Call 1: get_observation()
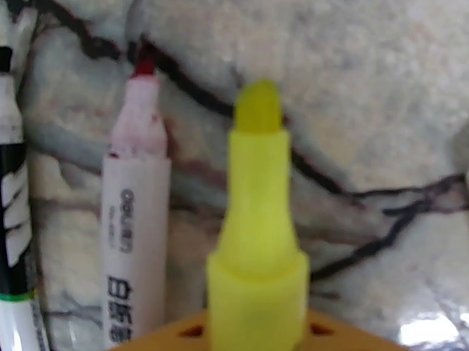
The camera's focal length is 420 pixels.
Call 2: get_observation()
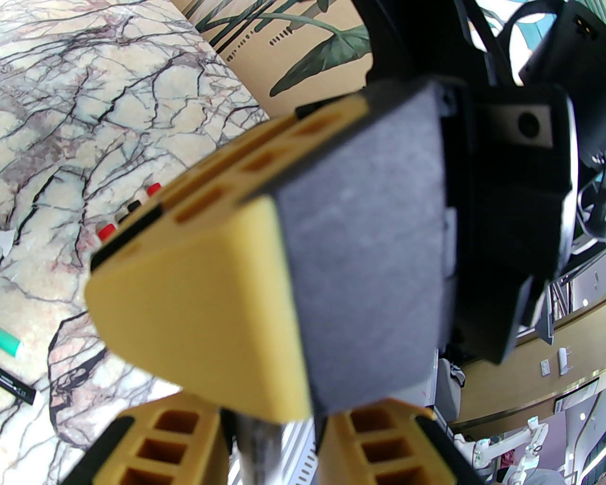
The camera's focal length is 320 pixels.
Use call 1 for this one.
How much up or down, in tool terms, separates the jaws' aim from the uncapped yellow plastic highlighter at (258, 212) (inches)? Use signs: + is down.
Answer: -2
